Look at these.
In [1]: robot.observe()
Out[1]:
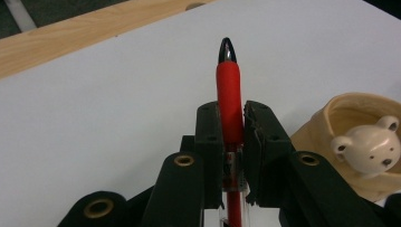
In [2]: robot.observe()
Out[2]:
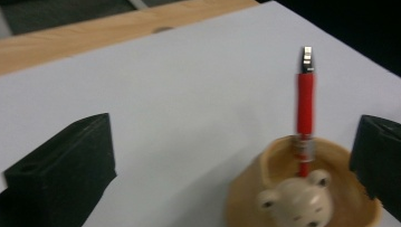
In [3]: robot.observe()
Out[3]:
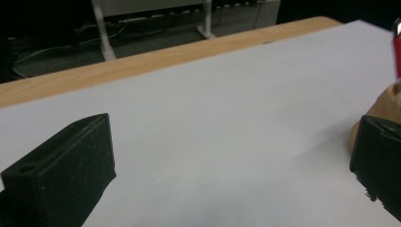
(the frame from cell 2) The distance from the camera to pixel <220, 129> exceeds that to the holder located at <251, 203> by 0.10 metres.
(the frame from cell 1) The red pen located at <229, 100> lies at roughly 0.09 metres from the camera.
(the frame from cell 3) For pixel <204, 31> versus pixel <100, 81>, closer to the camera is pixel <100, 81>.
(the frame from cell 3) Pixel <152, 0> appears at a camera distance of 1.64 metres.
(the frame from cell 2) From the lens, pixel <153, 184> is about 0.21 metres away.
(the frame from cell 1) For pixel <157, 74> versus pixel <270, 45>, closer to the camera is pixel <157, 74>.
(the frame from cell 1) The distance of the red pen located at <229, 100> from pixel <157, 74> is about 0.20 metres.
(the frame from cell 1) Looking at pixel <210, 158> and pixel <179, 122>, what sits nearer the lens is pixel <210, 158>.
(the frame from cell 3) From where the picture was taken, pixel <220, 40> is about 0.51 metres away.
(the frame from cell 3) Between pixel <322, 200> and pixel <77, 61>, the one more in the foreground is pixel <322, 200>.
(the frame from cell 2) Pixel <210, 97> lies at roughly 0.29 metres from the camera.
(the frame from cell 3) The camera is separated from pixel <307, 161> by 0.25 metres.
